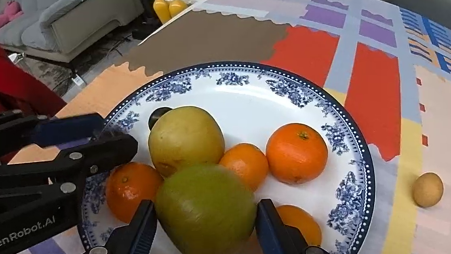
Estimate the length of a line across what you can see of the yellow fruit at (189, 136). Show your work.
Actual size ~ 4.6 cm
Endpoints: (148, 148), (220, 129)
Apparent size = sqrt((220 - 148)**2 + (148 - 129)**2) = 74 px
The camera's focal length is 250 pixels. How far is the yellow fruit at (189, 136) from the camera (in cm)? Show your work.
Distance from the camera = focal length * actual size / apparent size = 250 * 4.6 / 74 = 15.5 cm
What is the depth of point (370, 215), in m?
0.12
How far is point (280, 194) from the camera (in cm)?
15.5
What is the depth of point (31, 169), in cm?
9.3
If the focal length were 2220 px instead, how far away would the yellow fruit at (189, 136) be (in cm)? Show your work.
Distance from the camera = focal length * actual size / apparent size = 2220 * 4.6 / 74 = 138.0 cm
